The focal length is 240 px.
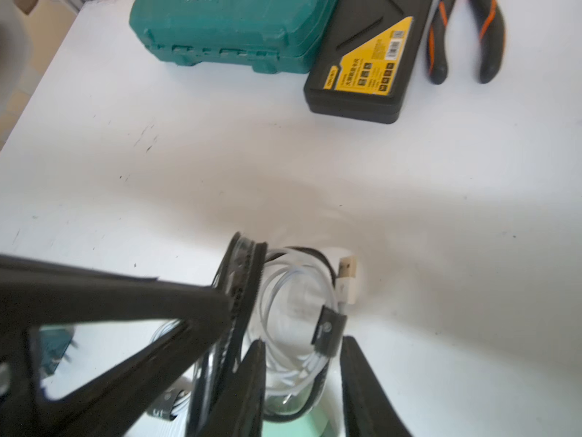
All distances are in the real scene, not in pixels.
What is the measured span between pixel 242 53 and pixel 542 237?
0.303 metres

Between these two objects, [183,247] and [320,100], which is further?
[183,247]

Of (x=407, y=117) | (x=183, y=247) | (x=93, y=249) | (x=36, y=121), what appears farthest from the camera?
(x=36, y=121)

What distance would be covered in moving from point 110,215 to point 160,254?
0.097 m

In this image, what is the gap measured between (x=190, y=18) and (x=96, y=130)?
0.685ft

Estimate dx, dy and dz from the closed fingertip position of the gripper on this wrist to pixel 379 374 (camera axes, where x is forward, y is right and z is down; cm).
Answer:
(7.4, 5.9, 5.2)

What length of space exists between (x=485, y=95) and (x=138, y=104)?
407 mm

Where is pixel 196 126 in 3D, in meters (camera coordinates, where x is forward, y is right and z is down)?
(0.295, -0.113, -0.103)

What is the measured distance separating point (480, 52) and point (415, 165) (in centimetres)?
11.9

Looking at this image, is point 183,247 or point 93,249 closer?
point 183,247

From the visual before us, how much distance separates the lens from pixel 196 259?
241 millimetres

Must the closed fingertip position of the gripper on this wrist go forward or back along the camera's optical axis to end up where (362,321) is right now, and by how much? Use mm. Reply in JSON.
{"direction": "forward", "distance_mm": 86}

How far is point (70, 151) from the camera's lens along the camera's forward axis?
35.9 cm

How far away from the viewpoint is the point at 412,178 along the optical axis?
20.1 cm

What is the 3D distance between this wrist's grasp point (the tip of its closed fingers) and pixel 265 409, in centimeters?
8.0

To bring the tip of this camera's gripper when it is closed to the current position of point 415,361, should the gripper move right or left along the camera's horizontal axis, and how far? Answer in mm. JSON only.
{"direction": "right", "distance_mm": 82}

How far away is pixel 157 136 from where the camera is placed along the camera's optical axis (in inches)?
12.25

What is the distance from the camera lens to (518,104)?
192 mm

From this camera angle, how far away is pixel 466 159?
192 millimetres

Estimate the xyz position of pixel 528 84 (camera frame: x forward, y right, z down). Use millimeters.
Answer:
(194, 196, -103)

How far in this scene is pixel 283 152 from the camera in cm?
24.6

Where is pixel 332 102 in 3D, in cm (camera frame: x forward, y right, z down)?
(22.0, 3.8, -9.9)

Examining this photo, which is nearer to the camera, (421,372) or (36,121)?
(421,372)

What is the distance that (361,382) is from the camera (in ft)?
0.235

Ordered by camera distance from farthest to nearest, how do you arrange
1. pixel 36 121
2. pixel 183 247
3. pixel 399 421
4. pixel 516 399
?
pixel 36 121
pixel 183 247
pixel 516 399
pixel 399 421

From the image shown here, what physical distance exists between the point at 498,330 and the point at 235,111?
11.76 inches

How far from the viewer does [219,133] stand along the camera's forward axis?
28.0 cm
